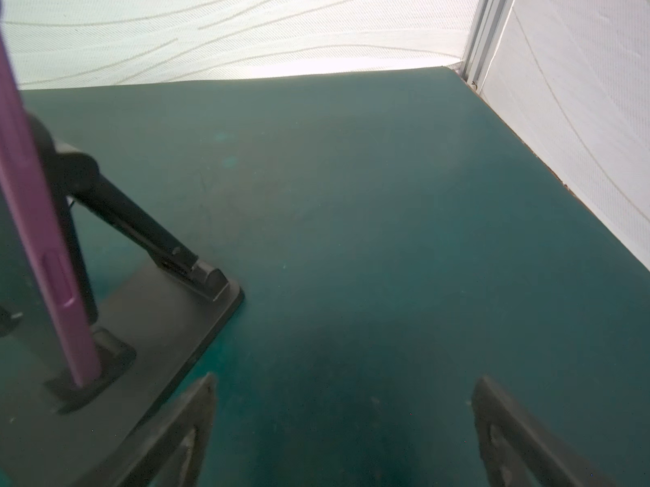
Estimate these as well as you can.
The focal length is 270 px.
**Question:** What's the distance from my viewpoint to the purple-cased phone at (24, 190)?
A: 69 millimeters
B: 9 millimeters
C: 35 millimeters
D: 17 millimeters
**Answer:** A: 69 millimeters

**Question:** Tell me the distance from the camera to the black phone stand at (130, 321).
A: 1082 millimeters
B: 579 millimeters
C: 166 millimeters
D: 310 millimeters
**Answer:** C: 166 millimeters

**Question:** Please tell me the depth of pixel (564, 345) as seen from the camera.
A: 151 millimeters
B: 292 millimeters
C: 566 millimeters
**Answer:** A: 151 millimeters

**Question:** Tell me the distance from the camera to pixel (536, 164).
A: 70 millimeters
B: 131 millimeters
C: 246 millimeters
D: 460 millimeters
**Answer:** C: 246 millimeters

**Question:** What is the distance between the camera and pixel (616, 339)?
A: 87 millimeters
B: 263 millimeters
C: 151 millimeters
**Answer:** C: 151 millimeters

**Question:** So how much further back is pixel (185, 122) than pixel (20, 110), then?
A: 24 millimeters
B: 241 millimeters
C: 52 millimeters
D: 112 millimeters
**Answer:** B: 241 millimeters

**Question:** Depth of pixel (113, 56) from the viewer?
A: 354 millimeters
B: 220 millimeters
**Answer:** A: 354 millimeters

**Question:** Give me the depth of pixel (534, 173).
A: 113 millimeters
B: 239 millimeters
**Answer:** B: 239 millimeters

